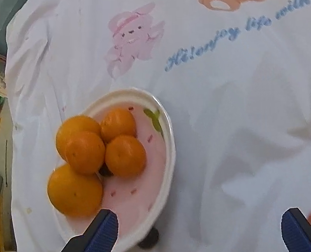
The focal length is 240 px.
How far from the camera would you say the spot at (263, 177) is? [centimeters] 17.3 cm
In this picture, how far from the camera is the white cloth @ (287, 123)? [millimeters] 178 mm
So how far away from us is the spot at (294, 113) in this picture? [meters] 0.176 m
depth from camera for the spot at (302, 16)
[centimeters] 20.1 cm
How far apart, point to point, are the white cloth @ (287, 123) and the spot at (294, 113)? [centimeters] 1.1 cm
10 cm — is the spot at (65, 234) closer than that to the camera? nope
